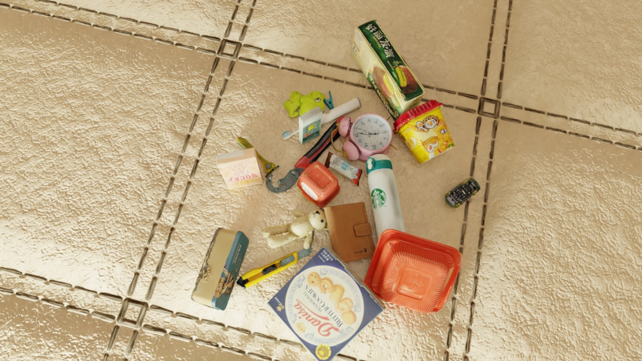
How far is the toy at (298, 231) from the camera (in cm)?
104.8
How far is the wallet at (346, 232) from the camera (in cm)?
104.7
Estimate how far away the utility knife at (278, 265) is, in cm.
104.3
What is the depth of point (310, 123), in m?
1.08
